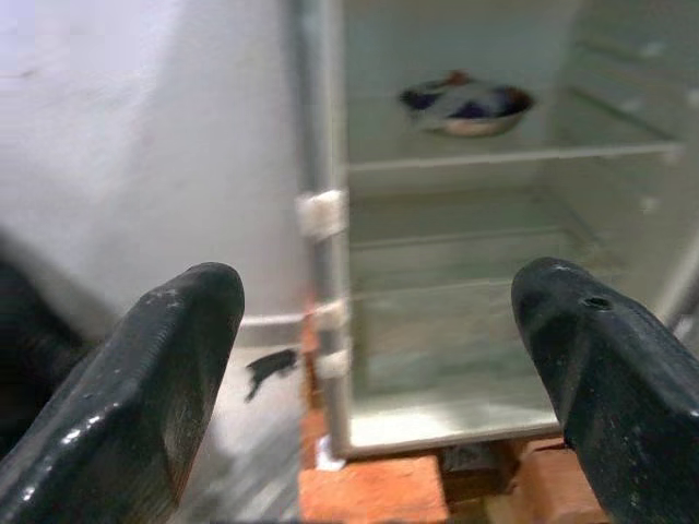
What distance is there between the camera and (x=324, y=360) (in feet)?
1.732

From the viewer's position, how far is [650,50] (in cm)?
51.3

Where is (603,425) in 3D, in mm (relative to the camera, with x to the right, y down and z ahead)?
(39, 25, 68)

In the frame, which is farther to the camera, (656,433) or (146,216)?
(146,216)

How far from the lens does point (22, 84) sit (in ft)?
2.358

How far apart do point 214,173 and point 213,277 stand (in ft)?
2.667

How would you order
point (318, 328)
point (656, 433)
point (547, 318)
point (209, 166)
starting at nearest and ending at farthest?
point (656, 433)
point (547, 318)
point (318, 328)
point (209, 166)

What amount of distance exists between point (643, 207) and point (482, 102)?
24.6 centimetres

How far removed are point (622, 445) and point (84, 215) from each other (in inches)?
39.16

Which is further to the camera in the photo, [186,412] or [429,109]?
[429,109]

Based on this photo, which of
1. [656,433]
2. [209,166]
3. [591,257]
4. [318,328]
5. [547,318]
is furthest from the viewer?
[209,166]

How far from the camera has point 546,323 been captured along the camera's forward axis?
0.086m

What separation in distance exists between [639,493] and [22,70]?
93.2 cm

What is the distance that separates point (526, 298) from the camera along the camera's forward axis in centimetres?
9.6

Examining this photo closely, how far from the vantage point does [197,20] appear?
685mm

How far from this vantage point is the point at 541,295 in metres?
0.090

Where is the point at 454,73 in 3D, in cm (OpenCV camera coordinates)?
(13.8, -25.6, 58.8)

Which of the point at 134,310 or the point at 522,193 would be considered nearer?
the point at 134,310

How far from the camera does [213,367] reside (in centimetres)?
8.4

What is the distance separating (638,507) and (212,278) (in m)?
0.079

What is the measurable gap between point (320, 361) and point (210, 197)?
48.6 cm

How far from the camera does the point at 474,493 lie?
82.3 centimetres

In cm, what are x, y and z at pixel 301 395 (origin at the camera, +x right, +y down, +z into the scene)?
(-11.3, 29.4, 97.8)
